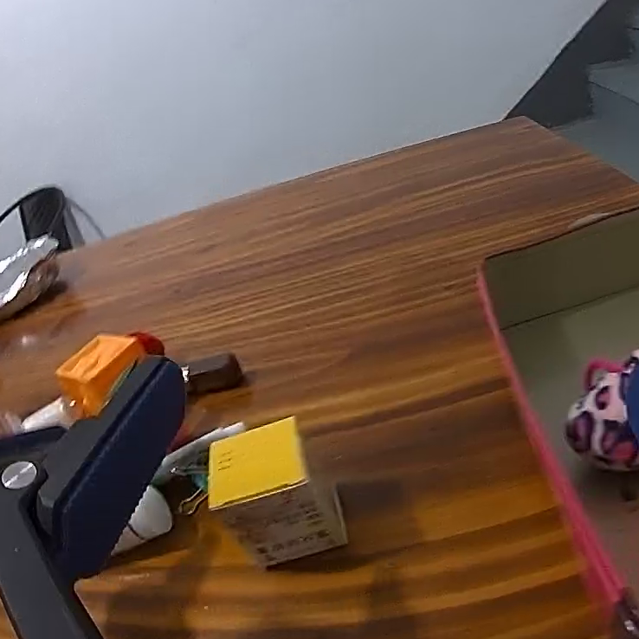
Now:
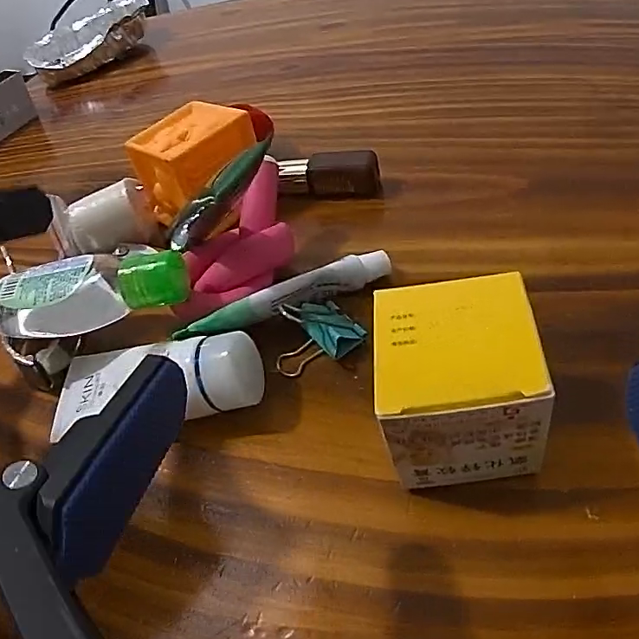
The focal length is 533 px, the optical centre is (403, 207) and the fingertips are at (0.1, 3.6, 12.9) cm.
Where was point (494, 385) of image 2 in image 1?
[273, 482]
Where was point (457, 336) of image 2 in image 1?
[255, 457]
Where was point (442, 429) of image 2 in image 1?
[253, 513]
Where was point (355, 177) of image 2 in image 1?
[223, 374]
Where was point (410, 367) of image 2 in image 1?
[228, 480]
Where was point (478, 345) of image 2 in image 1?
[265, 460]
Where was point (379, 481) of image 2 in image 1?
[247, 566]
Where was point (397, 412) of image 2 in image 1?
[221, 505]
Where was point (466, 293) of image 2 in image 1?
[263, 432]
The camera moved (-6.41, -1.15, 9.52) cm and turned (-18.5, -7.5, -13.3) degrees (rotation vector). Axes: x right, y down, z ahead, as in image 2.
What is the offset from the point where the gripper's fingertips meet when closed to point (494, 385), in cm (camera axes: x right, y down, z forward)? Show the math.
Match in image 1: (273, 482)
Lens distortion: too large to triangulate
Depth by eye ≈ 12.5 cm
Right of the camera ≈ 2.2 cm
Down from the camera ≈ 4.4 cm
From the fingertips = (right, down, depth) - fingertips = (2.2, 4.4, 12.5) - (0.1, 3.6, 12.9) = (2.1, 0.8, -0.4) cm
If I closed now, would that point be between the fingertips? maybe
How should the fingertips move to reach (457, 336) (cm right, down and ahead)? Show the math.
Match in image 1: (255, 457)
Lens distortion: too large to triangulate
Depth by eye ≈ 13.8 cm
Right of the camera = (x - centre x) · depth / focal length = (457 - 403) · 13.8 / 533 = 1.4 cm
Down from the camera = (y - centre y) · depth / focal length = (336 - 207) · 13.8 / 533 = 3.3 cm
From the fingertips = (right, down, depth) - fingertips = (1.4, 3.3, 13.8) - (0.1, 3.6, 12.9) = (1.3, -0.3, 0.9) cm
If I closed now, would that point be between the fingertips? maybe
